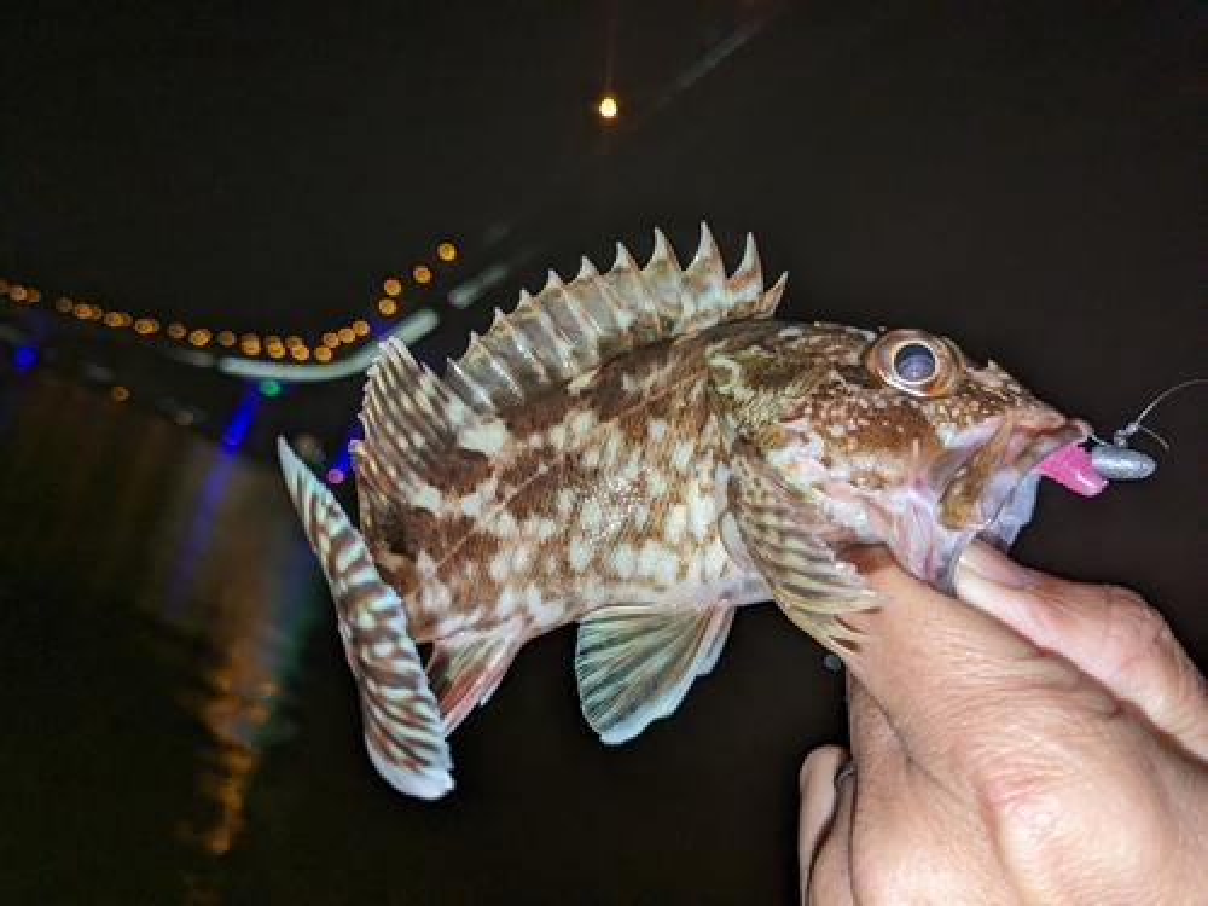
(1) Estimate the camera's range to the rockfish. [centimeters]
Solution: 19.2 cm
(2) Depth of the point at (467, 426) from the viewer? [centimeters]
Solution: 20.4 cm
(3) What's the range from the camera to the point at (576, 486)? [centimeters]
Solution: 19.8 cm
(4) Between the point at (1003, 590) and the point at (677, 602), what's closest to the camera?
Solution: the point at (1003, 590)
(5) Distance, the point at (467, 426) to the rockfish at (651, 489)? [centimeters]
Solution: 4.6 cm
